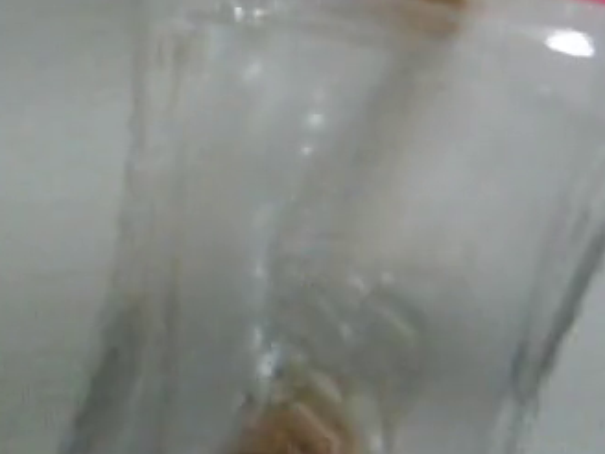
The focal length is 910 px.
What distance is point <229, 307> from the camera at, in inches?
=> I'd estimate 5.6 inches.
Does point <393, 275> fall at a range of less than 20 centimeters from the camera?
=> Yes.
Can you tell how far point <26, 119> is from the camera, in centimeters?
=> Depth: 14.8 centimeters.
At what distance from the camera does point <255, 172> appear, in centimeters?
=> About 13.9 centimeters.
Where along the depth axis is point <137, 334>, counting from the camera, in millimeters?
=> Looks like 151 millimeters.
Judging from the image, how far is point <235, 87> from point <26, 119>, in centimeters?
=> Somewhere around 3.6 centimeters.
